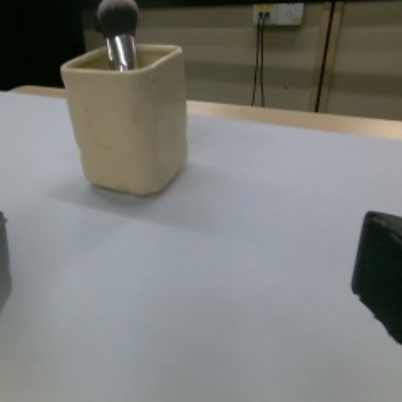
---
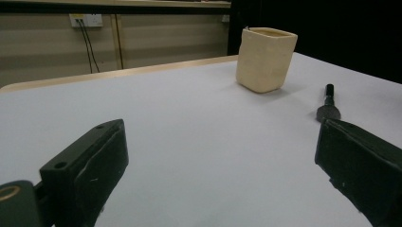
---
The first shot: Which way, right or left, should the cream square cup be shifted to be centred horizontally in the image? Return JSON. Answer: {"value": "right"}
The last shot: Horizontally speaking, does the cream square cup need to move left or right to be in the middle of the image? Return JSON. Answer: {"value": "left"}
